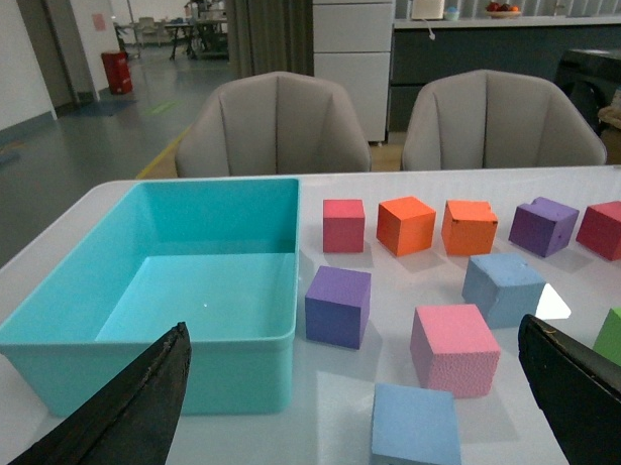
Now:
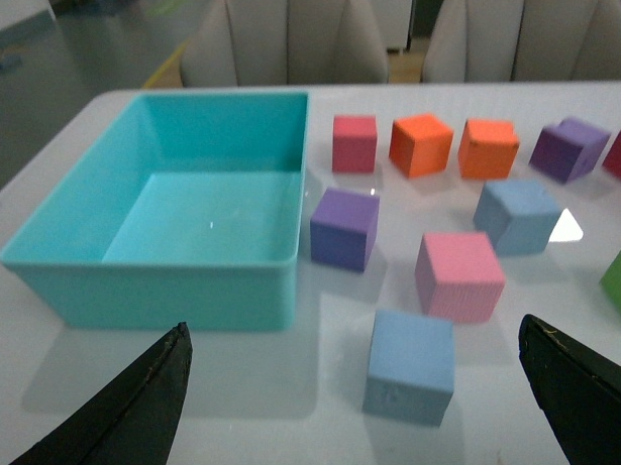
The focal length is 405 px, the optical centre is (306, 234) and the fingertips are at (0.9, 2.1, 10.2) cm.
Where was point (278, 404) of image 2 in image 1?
out of view
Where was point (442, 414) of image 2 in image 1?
out of view
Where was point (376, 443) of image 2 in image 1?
out of view
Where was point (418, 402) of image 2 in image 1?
out of view
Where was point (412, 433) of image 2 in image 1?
out of view
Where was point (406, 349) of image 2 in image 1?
[408, 423]
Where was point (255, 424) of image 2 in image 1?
out of view
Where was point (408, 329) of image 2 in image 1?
[409, 402]
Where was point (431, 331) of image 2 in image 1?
[432, 404]
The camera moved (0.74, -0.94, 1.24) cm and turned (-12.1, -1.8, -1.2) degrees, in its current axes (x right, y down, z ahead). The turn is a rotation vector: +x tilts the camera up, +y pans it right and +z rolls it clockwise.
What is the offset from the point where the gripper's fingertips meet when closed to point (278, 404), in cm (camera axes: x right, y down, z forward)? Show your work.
In image 1: out of view, so can't triangulate
Depth by eye ≈ 32.7 cm
Right of the camera = (x - centre x) * depth / focal length = (278 - 306) * 32.7 / 405 = -2.3 cm
Down from the camera = (y - centre y) * depth / focal length = (404 - 234) * 32.7 / 405 = 13.7 cm
Offset = (right, down, depth) - fingertips = (-2.3, 13.7, 32.7) - (0.9, 2.1, 10.2) = (-3.2, 11.6, 22.5) cm
Between the fingers? no
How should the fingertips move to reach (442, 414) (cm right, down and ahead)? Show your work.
In image 1: out of view, so can't triangulate
Depth by eye ≈ 28.7 cm
Right of the camera ≈ 9.8 cm
Down from the camera ≈ 12.8 cm
Offset = (right, down, depth) - fingertips = (9.8, 12.8, 28.7) - (0.9, 2.1, 10.2) = (8.9, 10.7, 18.5) cm
Between the fingers? no
